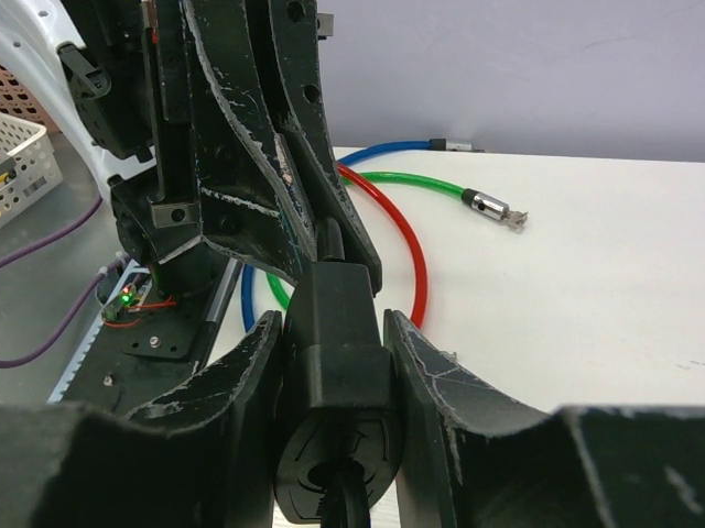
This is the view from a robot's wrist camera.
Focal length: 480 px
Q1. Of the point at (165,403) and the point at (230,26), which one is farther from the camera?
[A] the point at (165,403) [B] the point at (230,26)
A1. B

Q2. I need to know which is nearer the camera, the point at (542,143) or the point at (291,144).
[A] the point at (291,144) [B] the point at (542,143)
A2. A

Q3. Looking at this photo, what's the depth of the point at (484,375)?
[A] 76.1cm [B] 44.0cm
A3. B

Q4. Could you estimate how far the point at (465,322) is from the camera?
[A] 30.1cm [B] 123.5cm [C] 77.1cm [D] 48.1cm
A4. D

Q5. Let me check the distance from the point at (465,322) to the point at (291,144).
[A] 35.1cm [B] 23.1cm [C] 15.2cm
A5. A

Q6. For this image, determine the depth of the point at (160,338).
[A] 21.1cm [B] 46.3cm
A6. B

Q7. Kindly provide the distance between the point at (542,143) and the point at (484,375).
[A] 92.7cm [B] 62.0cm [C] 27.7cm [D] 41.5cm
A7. D

